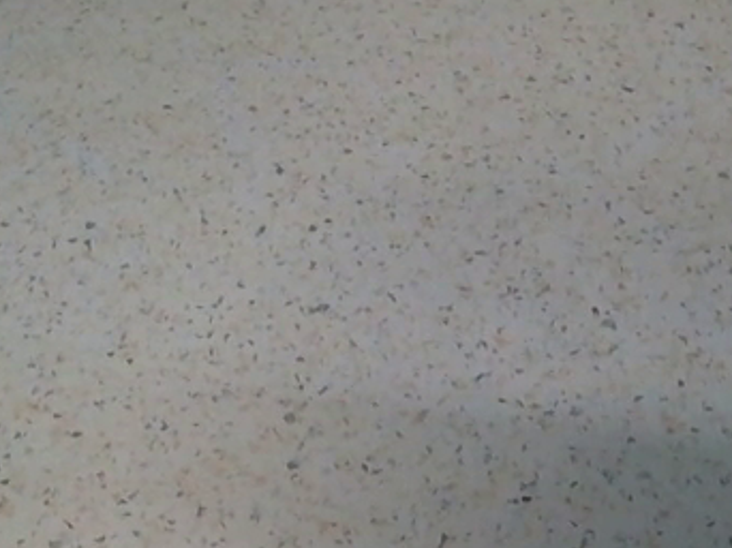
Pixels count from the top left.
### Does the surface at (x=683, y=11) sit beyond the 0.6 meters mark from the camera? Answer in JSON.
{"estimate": false}

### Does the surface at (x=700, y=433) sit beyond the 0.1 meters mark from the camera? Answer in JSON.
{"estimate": true}

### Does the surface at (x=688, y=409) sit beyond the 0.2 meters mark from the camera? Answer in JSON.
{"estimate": true}

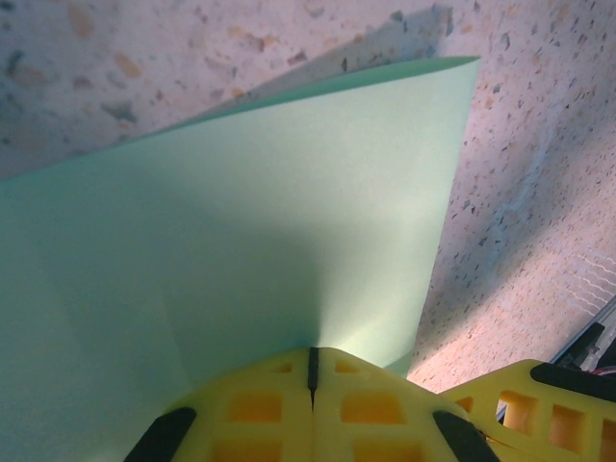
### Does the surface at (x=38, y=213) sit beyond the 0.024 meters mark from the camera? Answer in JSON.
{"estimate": true}

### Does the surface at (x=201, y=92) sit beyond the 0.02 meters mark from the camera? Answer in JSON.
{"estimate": true}

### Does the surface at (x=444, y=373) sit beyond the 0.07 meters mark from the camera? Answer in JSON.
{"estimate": true}

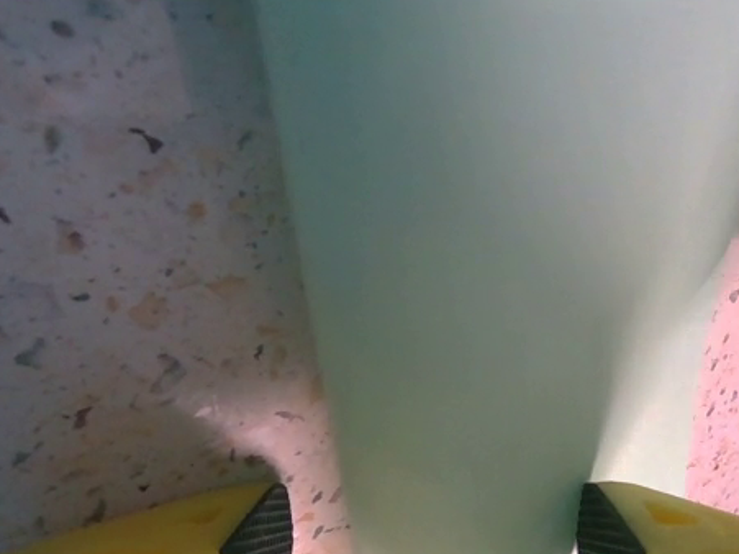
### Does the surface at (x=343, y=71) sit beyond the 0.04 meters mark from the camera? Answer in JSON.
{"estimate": true}

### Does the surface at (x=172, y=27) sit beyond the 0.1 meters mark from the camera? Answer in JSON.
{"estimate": false}

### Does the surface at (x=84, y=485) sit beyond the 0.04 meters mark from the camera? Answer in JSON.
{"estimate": true}

